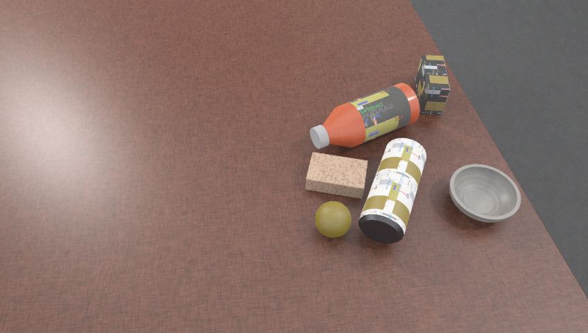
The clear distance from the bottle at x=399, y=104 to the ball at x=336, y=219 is 9 centimetres.
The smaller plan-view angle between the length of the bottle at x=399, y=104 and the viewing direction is 63°.
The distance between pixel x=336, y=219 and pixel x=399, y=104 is 20 centimetres.
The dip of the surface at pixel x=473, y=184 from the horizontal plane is 30°.
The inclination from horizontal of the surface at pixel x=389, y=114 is 51°.
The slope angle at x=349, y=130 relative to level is 58°.
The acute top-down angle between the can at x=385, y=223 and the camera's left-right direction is 67°.
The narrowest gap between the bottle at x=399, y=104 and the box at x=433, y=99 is 3 centimetres.
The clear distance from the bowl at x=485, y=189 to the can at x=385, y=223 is 4 centimetres.
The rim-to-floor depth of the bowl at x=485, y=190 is 2 centimetres.
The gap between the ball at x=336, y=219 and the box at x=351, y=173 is 3 centimetres.
